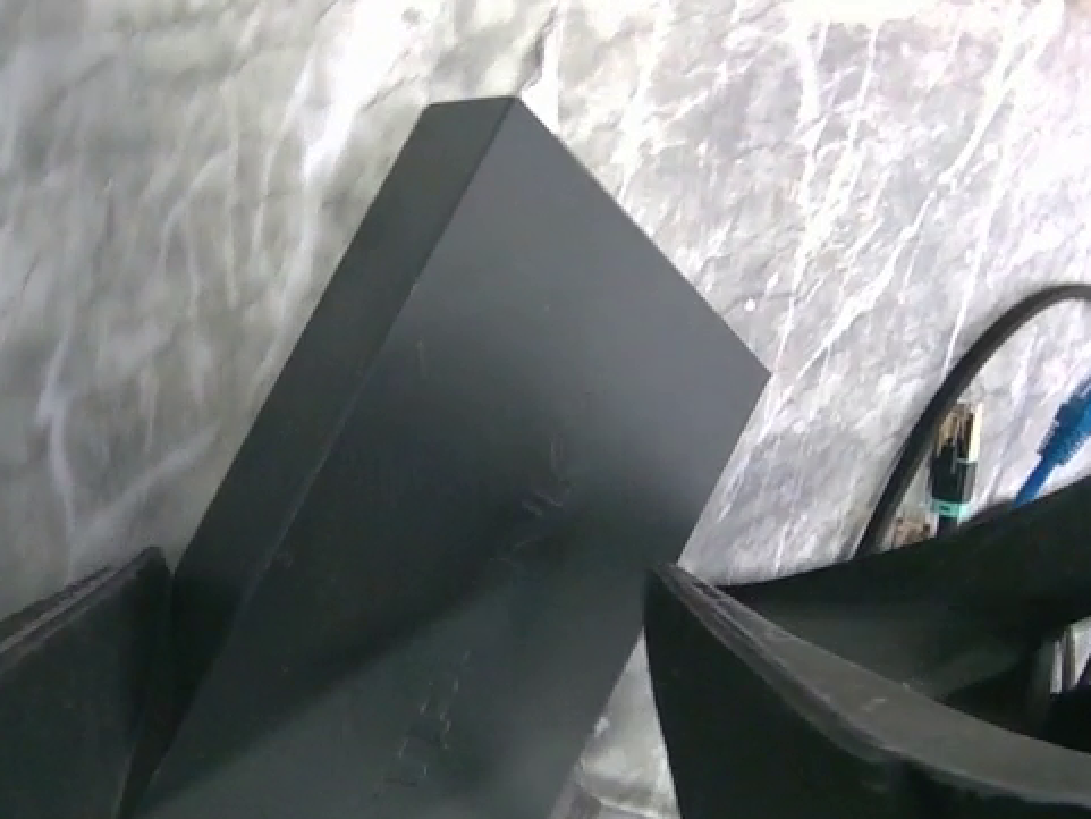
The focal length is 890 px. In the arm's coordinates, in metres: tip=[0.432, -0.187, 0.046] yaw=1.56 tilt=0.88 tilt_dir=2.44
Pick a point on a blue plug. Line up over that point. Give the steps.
Blue plug: pixel (1076, 411)
Spot straight below the gripper: (390, 572)
Offset right in the picture ≈ 0.320 m
Offset up in the picture ≈ -0.006 m, ignoring height (the point only appears above the landing spot because of the viewpoint)
Picture right, in the arm's axes = (cos(yaw), sin(yaw)) = (cos(1.56), sin(1.56)) = (0.011, 1.000)
Picture up, in the arm's axes = (-sin(yaw), cos(yaw)) = (-1.000, 0.011)
Move = offset right × picture right + offset up × picture up = 0.320 × (0.011, 1.000) + (-0.006) × (-1.000, 0.011) = (0.010, 0.320) m
New position = tip + move = (0.432, -0.187) + (0.010, 0.320) = (0.442, 0.133) m
Length of the move = √(0.010² + 0.320²) = 0.320 m
Lined up to begin with (within 0.02 m)? 0.320 ≥ 0.02, so no
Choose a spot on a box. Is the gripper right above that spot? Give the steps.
Box: pixel (443, 516)
Spot straight below the gripper: (390, 572)
Offset right in the picture ≈ 0.011 m
Offset up in the picture ≈ 0.007 m
Picture right, in the arm's axes = (cos(yaw), sin(yaw)) = (cos(1.56), sin(1.56)) = (0.011, 1.000)
Picture up, in the arm's axes = (-sin(yaw), cos(yaw)) = (-1.000, 0.011)
Move = offset right × picture right + offset up × picture up = 0.011 × (0.011, 1.000) + 0.007 × (-1.000, 0.011) = (-0.007, 0.011) m
New position = tip + move = (0.432, -0.187) + (-0.007, 0.011) = (0.425, -0.176) m
Length of the move = √((-0.007)² + 0.011²) = 0.013 m
Lined up (within 0.02 m)? 0.013 < 0.02, so yes
